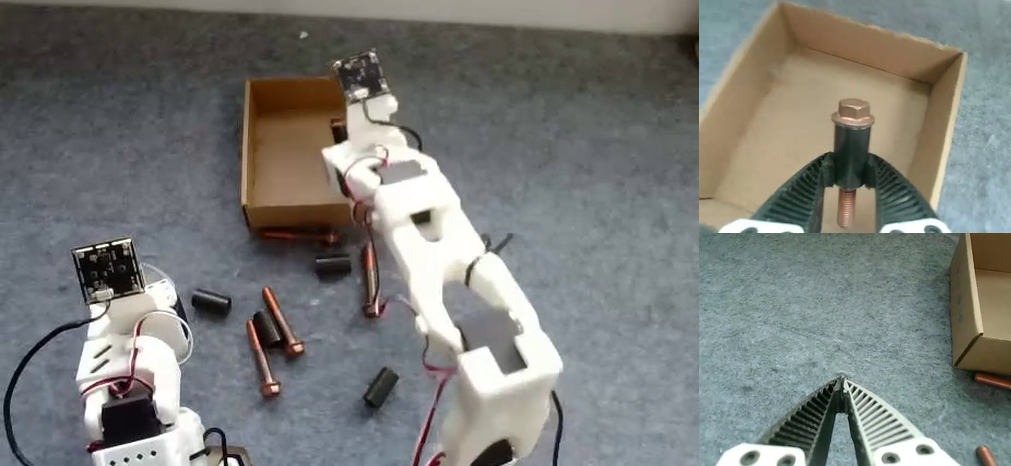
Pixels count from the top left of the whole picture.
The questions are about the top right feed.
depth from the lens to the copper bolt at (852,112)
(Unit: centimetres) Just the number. 9.9
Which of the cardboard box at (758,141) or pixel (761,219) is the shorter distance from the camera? pixel (761,219)
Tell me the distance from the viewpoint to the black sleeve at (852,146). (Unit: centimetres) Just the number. 10.4
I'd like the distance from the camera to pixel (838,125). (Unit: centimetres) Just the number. 10.3
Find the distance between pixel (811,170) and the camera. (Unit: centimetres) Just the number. 10.6
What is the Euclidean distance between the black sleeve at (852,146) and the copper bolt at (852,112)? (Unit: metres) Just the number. 0.017
